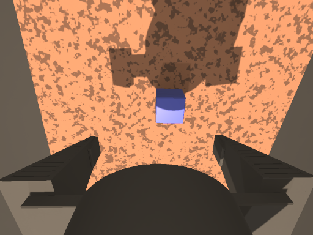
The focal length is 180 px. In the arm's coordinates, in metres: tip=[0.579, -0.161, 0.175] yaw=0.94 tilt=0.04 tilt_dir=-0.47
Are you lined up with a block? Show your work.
Block: pixel (170, 106)
Going straight down, the gripper lands at: (155, 98)
Gap right in the picture ≈ 0.014 m
Gap up in the picture ≈ 0.003 m
Picture right, in the arm's axes = (cos(yaw), sin(yaw)) = (cos(0.94), sin(0.94)) = (0.590, 0.808)
Picture up, in the arm's axes = (-sin(yaw), cos(yaw)) = (-0.808, 0.590)
Move = gap right × picture right + gap up × picture up = 0.014 × (0.590, 0.808) + 0.003 × (-0.808, 0.590) = (0.006, 0.013) m
New position = tip + move = (0.579, -0.161) + (0.006, 0.013) = (0.585, -0.148) m
Distance to move = √(0.006² + 0.013²) = 0.014 m
Lined up (within 0.02 m)? 0.014 < 0.02, so yes
